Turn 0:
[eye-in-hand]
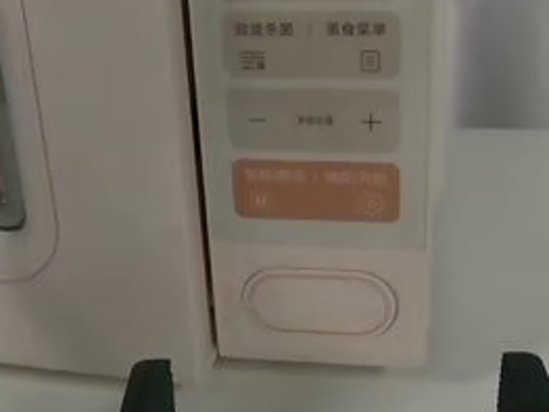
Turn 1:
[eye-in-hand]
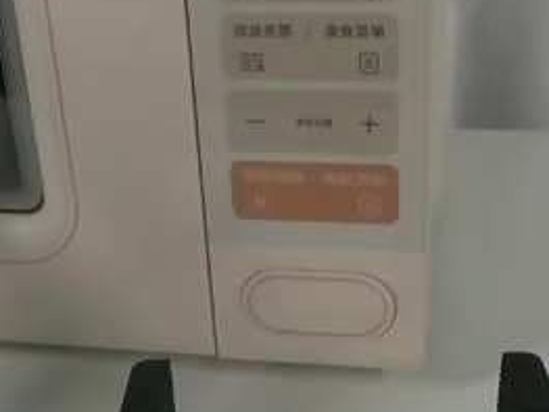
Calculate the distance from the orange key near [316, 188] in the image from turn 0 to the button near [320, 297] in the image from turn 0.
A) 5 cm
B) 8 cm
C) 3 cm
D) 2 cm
A
